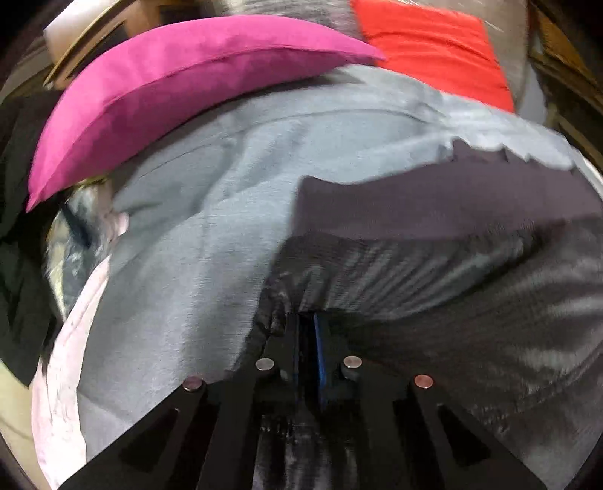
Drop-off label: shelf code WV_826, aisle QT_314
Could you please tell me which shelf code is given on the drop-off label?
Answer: The shelf code on the label is WV_826.
How far off is the magenta pillow near (158, 98) from the spot near (211, 234) (m)? Round it.
Answer: Looks like 0.15 metres.
So how far away from us is the spot near (211, 234) in this picture (m)? Round it.
Answer: It's about 0.19 metres away.
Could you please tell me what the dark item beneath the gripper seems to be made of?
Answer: Thin, slightly shiny fabric
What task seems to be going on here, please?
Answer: Handling or folding a garment
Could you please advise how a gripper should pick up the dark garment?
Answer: Pinch a fold gently and lift slowly
